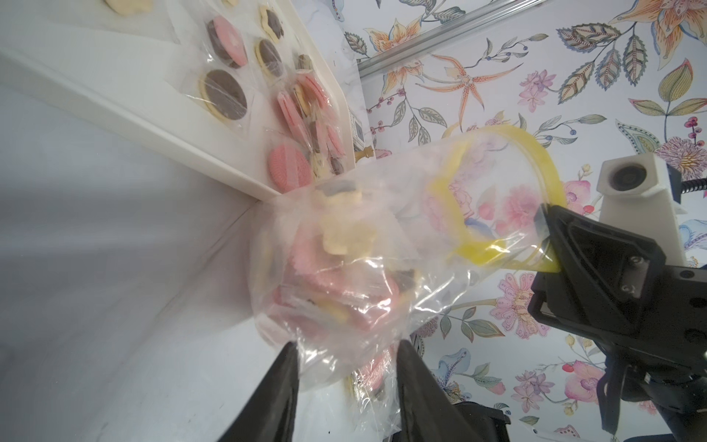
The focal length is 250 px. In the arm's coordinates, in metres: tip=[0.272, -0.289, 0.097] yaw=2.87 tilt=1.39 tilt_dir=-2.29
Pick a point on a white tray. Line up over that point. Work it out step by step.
White tray: pixel (94, 72)
Going straight down, the gripper lands at: (191, 366)
Gap right in the image ≈ -0.093 m
Gap up in the image ≈ 0.090 m
Image right, in the arm's axes = (cos(yaw), sin(yaw)) = (cos(2.87), sin(2.87)) = (-0.963, 0.268)
Image up, in the arm's axes = (-sin(yaw), cos(yaw)) = (-0.268, -0.963)
Move = gap right × image right + gap up × image up = -0.093 × (-0.963, 0.268) + 0.090 × (-0.268, -0.963) = (0.065, -0.112) m
Goal = tip + move = (0.272, -0.289) + (0.065, -0.112) = (0.337, -0.401) m
Distance to move = √(0.065² + (-0.112)²) = 0.129 m
Lined up to begin with (within 0.02 m)? 0.129 ≥ 0.02, so no
